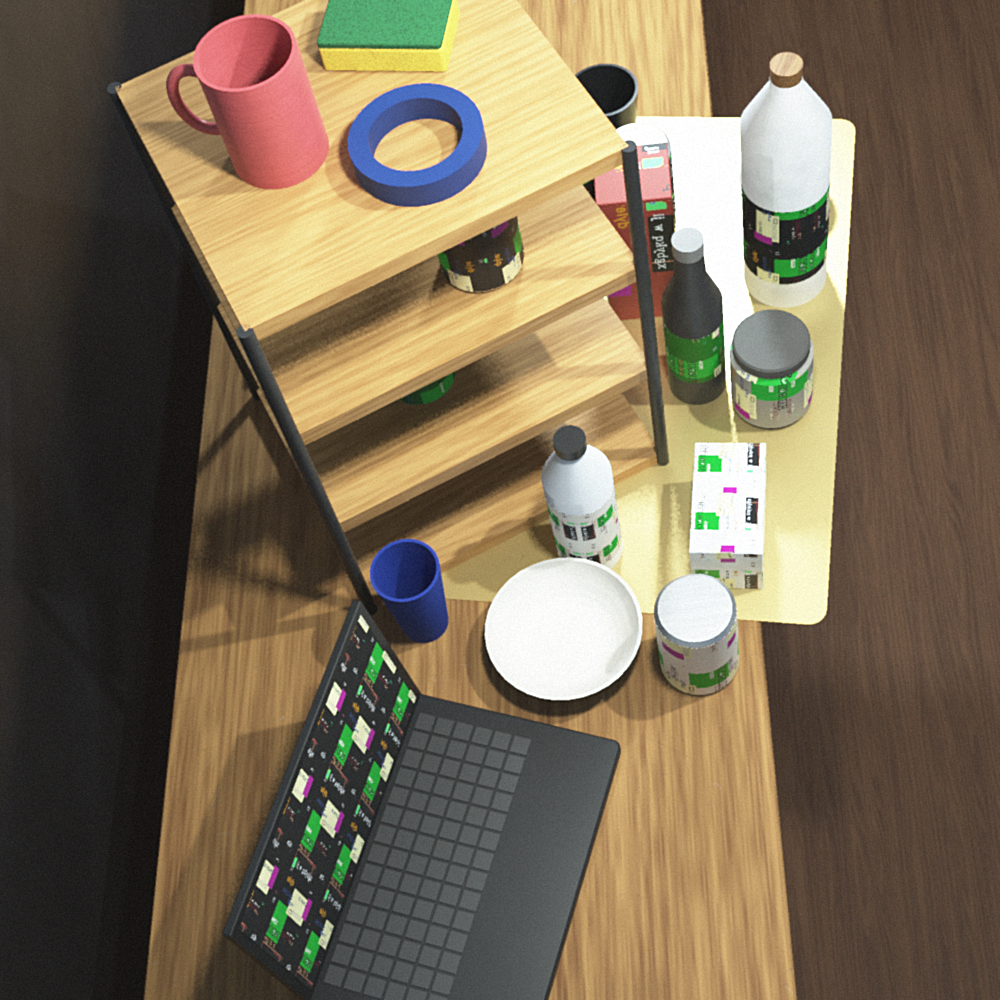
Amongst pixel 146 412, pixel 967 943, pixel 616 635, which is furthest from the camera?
pixel 967 943

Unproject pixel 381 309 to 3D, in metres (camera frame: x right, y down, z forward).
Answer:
(-0.103, -0.165, 1.460)

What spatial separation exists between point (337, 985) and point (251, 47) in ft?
2.609

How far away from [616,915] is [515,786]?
149 millimetres

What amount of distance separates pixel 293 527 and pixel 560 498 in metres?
0.333

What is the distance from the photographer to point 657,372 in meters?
1.571

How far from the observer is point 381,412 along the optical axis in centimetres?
158.8

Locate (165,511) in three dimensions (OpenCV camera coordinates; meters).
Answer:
(-0.390, 0.013, 1.963)

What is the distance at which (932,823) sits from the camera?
7.334 feet

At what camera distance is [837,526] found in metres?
2.481

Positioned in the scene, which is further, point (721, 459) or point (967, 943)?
point (967, 943)

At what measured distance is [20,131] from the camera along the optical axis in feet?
5.297

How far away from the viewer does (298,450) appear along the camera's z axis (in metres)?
1.409

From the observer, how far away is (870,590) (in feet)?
7.943

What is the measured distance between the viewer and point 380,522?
1.703 meters

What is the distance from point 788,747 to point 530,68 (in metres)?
1.228

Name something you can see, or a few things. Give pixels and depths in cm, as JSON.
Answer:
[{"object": "jar", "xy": [771, 368], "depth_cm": 162.9}, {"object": "bowl", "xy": [563, 628], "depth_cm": 162.8}]

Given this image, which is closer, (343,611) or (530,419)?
(530,419)
